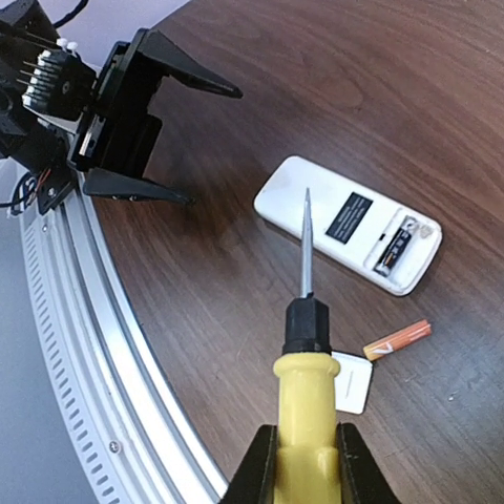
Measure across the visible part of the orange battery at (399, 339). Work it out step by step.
True size ≈ 4.3 cm
Edges: (365, 355), (429, 326)
Size in pixels = √((429 − 365)² + (355 − 326)²) = 70 px
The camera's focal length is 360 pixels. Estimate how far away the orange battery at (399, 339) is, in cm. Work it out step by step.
Distance = focal length × true size / size in pixels = 360 × 4.3 / 70 = 22.1 cm
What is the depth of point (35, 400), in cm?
27.4
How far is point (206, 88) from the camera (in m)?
0.234
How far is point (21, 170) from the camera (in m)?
0.445
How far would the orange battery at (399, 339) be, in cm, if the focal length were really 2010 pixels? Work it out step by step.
Distance = focal length × true size / size in pixels = 2010 × 4.3 / 70 = 123.5 cm
